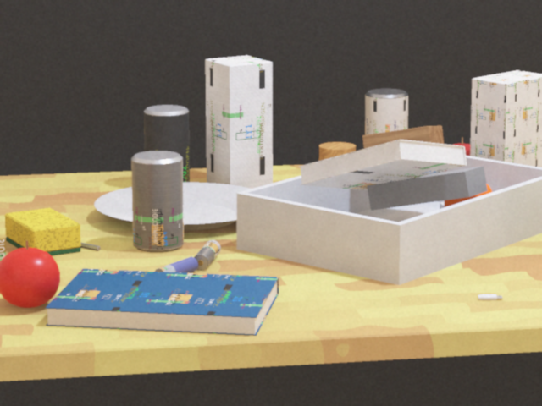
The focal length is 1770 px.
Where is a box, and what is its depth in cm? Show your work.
Pixel: (507, 117)
Edge pixels: (506, 73), (506, 161)
Apparent span = 161 - 73 = 88 px
Actual span ~ 13.2 cm
Distance from the camera = focal length * actual span / apparent span = 1770 * 13.2 / 88 = 265.5 cm
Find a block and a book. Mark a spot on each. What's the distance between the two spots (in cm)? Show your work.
Block: pixel (428, 189), depth ~ 231.1 cm
Book: pixel (164, 302), depth ~ 198.7 cm
Gap in the image plane ~ 35.0 cm
Depth gap = 231.1 - 198.7 = 32.4 cm
Straight-line distance = sqrt(gap in the image plane**2 + depth gap**2) = sqrt(35.0**2 + 32.4**2) = 47.7 cm
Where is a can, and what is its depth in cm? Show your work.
Pixel: (157, 201)
Edge pixels: (156, 150), (158, 252)
Apparent span = sqrt((158 - 156)**2 + (252 - 150)**2) = 102 px
Actual span ~ 13.1 cm
Distance from the camera = focal length * actual span / apparent span = 1770 * 13.1 / 102 = 227.3 cm
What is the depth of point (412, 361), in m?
3.013
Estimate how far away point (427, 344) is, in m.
1.951
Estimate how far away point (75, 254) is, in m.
2.268
